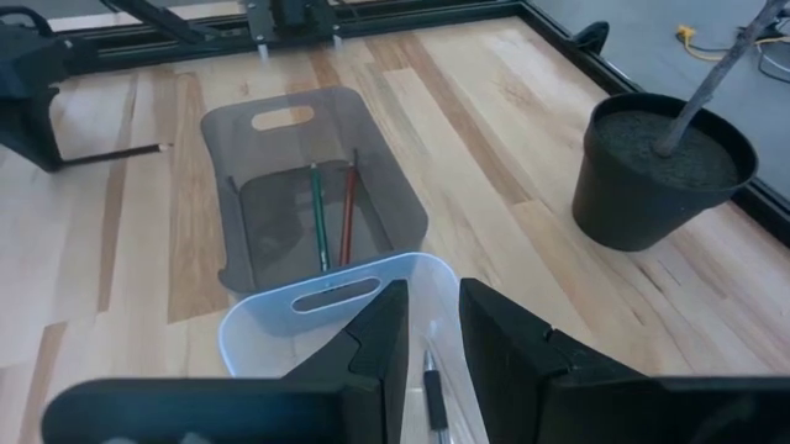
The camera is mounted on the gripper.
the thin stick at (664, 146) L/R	right
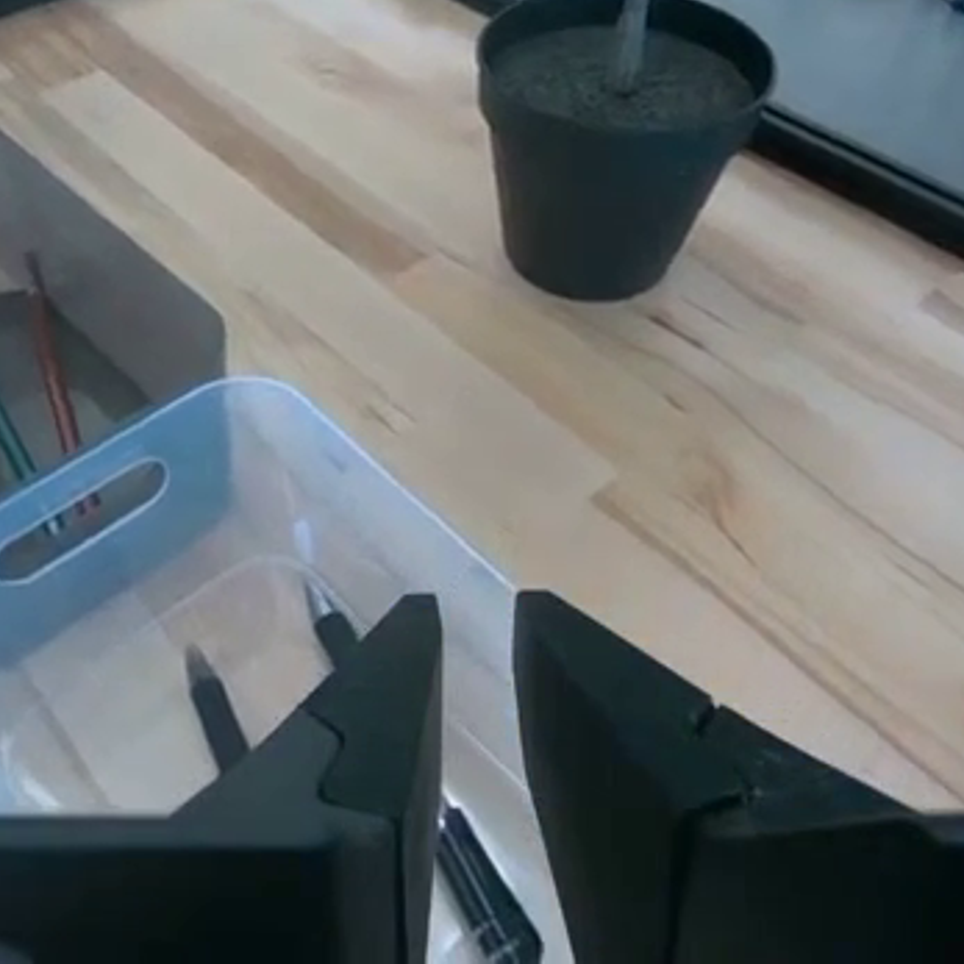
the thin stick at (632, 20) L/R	right
